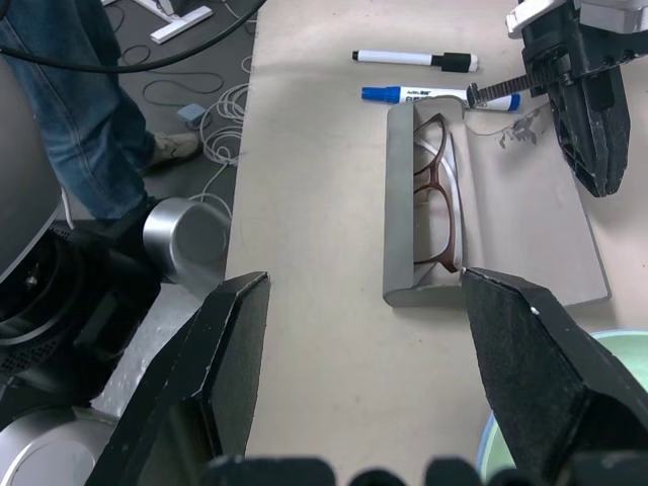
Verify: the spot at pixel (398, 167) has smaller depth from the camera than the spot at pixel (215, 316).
no
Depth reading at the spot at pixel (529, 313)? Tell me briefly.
The spot at pixel (529, 313) sits 73 mm from the camera.
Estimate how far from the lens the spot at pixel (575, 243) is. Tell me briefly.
The range from the camera to the spot at pixel (575, 243) is 246 mm.
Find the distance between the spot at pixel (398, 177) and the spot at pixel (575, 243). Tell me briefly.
distance from the spot at pixel (398, 177) to the spot at pixel (575, 243) is roughly 117 mm
